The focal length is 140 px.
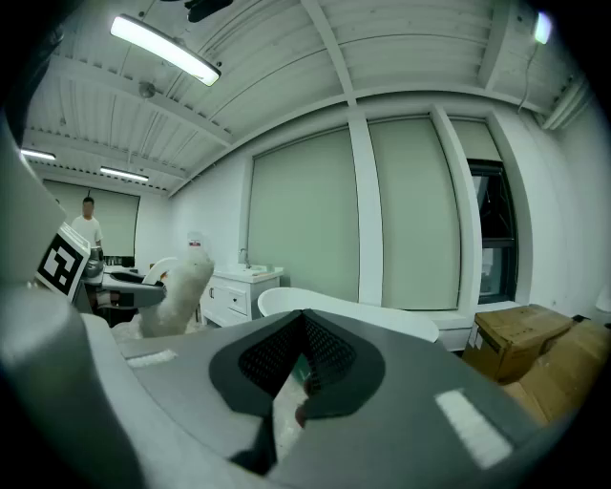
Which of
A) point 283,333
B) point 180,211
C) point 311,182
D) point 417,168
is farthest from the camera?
point 180,211

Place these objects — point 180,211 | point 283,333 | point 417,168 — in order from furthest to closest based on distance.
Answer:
point 180,211 → point 417,168 → point 283,333

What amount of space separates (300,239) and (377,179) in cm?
100.8

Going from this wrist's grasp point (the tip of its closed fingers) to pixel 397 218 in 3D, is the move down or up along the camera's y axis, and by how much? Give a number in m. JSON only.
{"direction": "up", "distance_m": 0.279}

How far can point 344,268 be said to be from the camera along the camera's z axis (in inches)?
55.56

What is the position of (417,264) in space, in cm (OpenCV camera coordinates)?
(102.4, 19.6, 110.8)

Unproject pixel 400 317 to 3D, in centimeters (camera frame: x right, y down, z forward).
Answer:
(76.5, 59.8, 95.3)

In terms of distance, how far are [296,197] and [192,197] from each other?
2.69 m

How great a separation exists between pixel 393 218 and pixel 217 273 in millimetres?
1814

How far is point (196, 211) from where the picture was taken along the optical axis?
8.400ft

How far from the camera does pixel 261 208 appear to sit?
6.303 feet

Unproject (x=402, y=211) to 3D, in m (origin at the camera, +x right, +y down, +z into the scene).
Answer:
(0.914, -0.289, 1.186)

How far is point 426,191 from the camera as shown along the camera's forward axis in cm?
108.2

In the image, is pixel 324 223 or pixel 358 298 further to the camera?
pixel 324 223

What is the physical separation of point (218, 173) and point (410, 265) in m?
3.14

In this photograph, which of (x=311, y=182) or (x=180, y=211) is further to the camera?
(x=180, y=211)

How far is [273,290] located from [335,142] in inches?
68.47

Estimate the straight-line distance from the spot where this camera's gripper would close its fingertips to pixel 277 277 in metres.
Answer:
1.46

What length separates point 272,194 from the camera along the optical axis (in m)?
1.85

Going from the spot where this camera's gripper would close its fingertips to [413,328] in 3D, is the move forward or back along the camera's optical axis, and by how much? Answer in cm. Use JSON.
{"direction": "forward", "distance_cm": 72.8}

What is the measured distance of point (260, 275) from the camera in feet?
4.11

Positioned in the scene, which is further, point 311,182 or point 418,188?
point 311,182

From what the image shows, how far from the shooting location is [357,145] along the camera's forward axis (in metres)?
1.26

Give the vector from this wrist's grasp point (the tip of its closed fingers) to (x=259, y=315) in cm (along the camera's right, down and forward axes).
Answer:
(-41.1, 62.4, 111.8)

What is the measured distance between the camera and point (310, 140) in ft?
5.37

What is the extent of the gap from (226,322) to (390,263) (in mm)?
1734

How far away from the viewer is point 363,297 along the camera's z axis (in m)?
1.18
